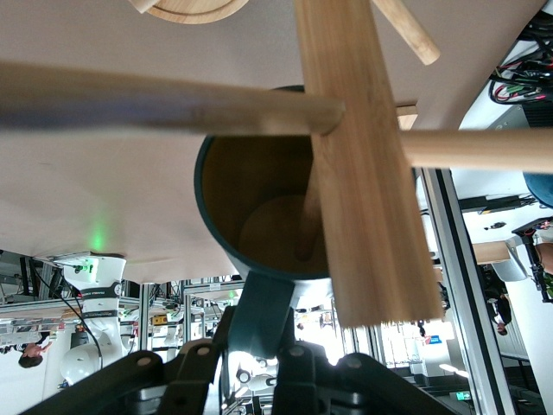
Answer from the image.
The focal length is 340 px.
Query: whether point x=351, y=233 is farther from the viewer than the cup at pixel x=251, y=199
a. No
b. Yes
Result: a. No
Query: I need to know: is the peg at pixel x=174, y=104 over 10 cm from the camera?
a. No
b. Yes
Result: a. No
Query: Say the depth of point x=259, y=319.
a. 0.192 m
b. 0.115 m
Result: b. 0.115 m
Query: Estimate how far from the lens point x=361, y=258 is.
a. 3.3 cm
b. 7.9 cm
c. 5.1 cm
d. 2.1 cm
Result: b. 7.9 cm
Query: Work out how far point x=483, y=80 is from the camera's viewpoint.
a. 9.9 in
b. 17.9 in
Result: b. 17.9 in
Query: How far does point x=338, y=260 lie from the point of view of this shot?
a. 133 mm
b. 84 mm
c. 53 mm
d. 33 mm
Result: b. 84 mm
